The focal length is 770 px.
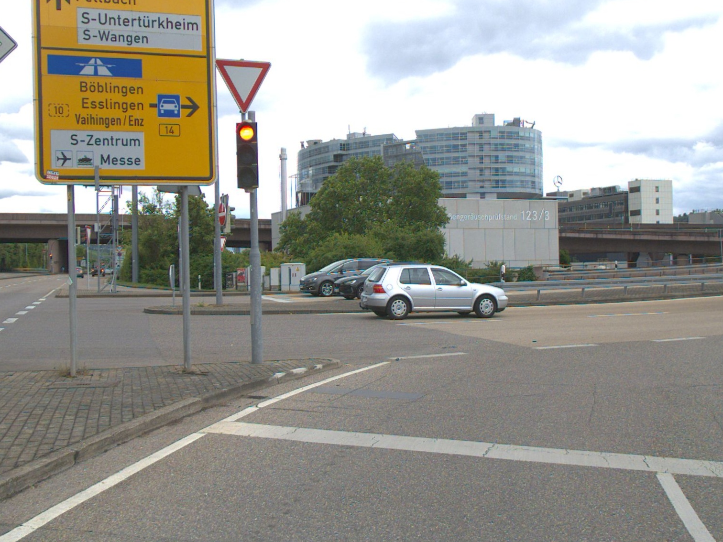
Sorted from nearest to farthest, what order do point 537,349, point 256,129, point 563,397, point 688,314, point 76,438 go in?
point 76,438 < point 563,397 < point 256,129 < point 537,349 < point 688,314

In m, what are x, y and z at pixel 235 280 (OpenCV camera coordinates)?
(-8.65, 0.59, 52.61)

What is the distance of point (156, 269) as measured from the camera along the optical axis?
6334 cm

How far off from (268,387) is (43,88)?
4.56 m

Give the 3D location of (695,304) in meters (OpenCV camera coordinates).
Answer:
(11.12, 1.05, 25.99)

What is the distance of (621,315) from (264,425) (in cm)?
1706

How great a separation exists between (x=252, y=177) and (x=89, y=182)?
2.24 metres

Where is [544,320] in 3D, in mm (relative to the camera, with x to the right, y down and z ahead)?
(4777, 1226, 20246)

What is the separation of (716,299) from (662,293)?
7.29 ft

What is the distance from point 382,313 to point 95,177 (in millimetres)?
11903

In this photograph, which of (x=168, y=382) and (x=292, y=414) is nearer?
(x=292, y=414)

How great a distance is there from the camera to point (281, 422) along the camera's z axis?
733 centimetres

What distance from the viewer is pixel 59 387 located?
894cm

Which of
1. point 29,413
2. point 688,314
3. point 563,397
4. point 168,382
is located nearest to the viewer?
point 29,413

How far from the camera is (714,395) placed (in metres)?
8.88

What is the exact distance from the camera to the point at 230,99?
1074cm

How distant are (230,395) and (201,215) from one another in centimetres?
4955

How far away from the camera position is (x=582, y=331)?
17.3 meters

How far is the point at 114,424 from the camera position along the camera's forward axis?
6577mm

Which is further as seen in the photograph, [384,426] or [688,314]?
[688,314]

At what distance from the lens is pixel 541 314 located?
22.7 meters

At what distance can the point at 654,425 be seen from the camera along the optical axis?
738 cm

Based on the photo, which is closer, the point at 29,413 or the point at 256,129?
the point at 29,413
